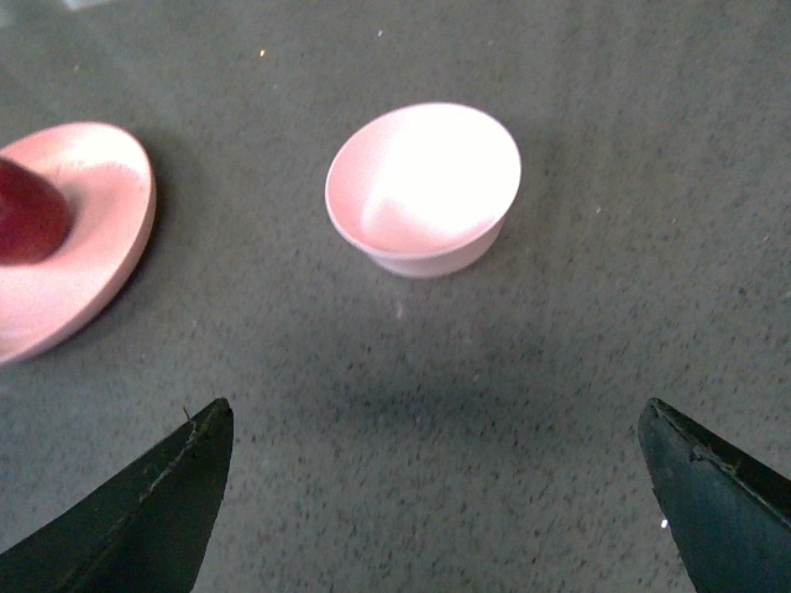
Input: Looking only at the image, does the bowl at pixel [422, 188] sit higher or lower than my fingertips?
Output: Higher
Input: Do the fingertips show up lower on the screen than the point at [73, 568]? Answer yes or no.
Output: No
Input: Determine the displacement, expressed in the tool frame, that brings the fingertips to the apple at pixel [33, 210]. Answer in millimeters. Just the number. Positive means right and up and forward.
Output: -277, -52, 270
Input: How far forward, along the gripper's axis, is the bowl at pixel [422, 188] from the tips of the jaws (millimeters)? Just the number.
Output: 265
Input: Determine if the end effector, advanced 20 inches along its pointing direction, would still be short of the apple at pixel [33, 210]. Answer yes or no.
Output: No
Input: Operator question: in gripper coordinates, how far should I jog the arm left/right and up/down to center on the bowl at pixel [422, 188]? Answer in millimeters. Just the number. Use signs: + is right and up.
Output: 10, -35
